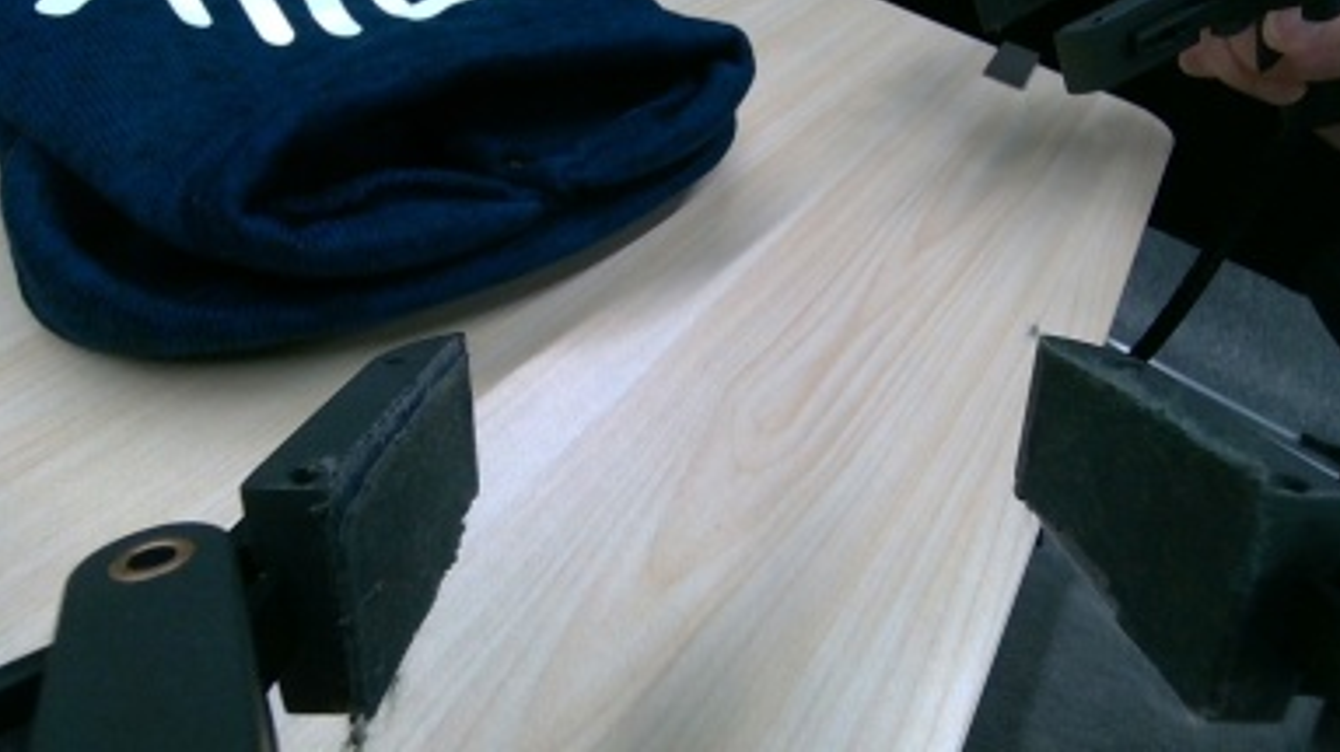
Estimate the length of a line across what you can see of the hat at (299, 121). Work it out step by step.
Real span ≈ 19.4 cm
Endpoints: (2, 184), (738, 29)
Span in the image = √((738 - 2)² + (184 - 29)²) = 752 px
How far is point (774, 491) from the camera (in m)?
0.188
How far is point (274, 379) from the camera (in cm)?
18.5
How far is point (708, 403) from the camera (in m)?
0.203
